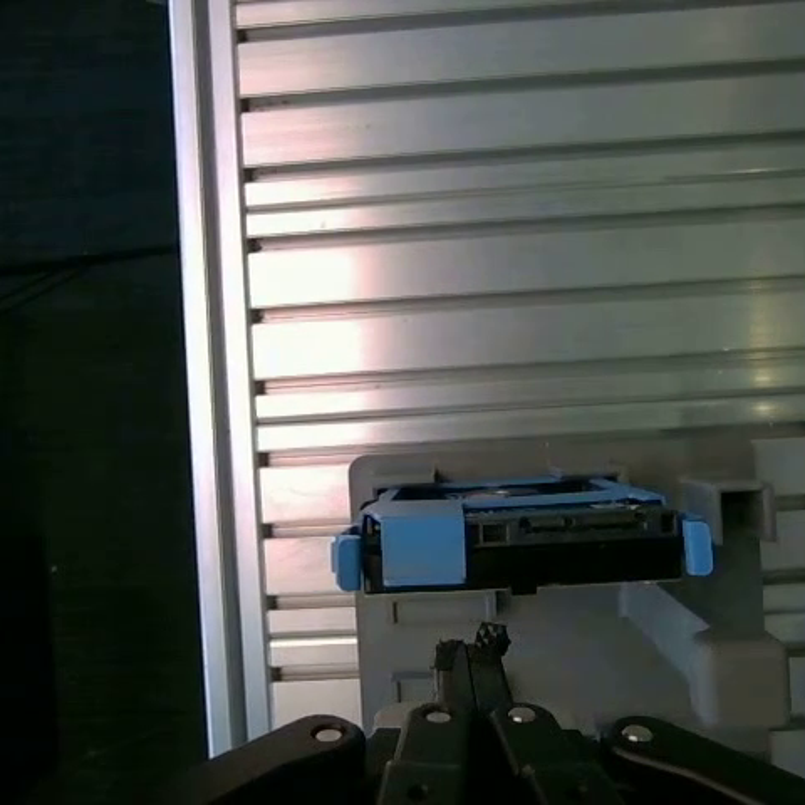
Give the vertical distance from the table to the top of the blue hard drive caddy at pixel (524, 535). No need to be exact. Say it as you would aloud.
sixteen centimetres
